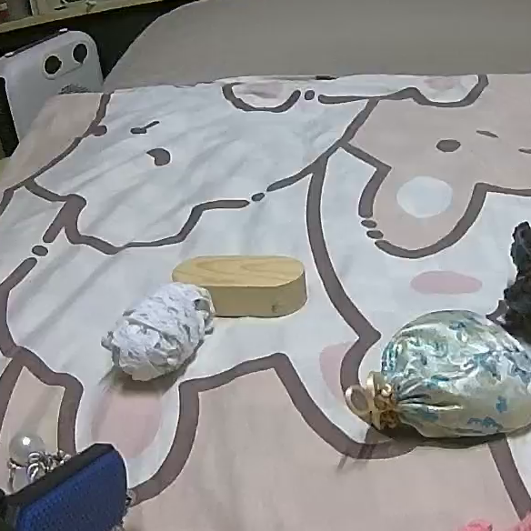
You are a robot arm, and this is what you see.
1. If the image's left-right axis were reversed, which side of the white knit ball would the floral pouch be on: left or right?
left
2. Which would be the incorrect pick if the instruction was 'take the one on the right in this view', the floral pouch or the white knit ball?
the white knit ball
